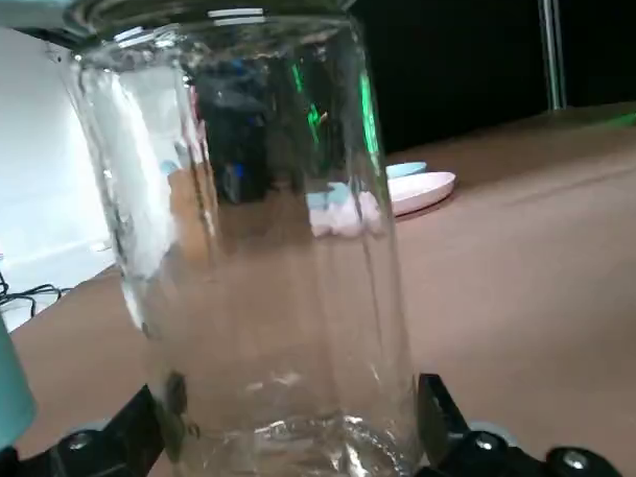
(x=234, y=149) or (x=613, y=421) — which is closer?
(x=234, y=149)

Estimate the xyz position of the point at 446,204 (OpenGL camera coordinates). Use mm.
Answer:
(162, 43, -509)

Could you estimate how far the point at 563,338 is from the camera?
0.640ft

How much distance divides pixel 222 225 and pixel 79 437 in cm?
6.2

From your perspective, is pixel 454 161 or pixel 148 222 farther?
pixel 454 161

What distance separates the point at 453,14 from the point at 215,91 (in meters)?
1.312

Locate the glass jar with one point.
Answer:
[258,232]

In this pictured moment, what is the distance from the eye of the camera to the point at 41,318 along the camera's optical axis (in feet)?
1.614

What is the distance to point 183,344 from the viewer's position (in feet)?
0.364

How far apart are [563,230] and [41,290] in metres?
0.745

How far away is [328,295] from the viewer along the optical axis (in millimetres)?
119

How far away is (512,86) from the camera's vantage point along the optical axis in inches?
48.76

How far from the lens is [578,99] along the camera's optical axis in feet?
3.931

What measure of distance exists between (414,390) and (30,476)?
0.399 ft

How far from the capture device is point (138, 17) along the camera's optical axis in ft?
0.314

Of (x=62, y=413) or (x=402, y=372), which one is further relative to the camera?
(x=62, y=413)

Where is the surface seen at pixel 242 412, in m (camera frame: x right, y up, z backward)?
(-0.022, -0.051, -0.116)

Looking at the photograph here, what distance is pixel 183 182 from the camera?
10.3cm
